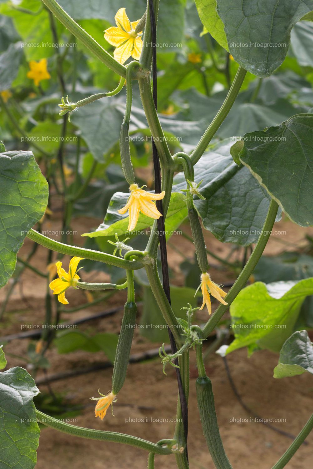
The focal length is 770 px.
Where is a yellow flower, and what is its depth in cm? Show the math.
Position in the image: (124, 37)
Edge pixels: (119, 10), (127, 58)
Apparent span = sqrt((127 - 119)^2 + (58 - 10)^2) = 49 px
Physical span: about 4.3 cm
Distance = focal length * physical span / apparent span = 770 * 4.3 / 49 = 67.6 cm
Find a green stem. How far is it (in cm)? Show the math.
Position in the image: (245, 270)
Edge pixels: (205, 337), (277, 205)
Apparent span = sqrt((277 - 205)^2 + (337 - 205)^2) = 150 px
Physical span: about 13.7 cm
Distance = focal length * physical span / apparent span = 770 * 13.7 / 150 = 70.3 cm
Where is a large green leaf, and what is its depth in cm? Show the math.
Position in the image: (228, 196)
Edge pixels: (204, 153), (251, 242)
Apparent span = sqrt((251 - 204)^2 + (242 - 153)^2) = 101 px
Physical span: about 10.0 cm
Distance = focal length * physical span / apparent span = 770 * 10.0 / 101 = 76.2 cm
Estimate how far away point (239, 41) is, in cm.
62.4
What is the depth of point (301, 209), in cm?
64.7
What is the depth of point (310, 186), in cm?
65.9
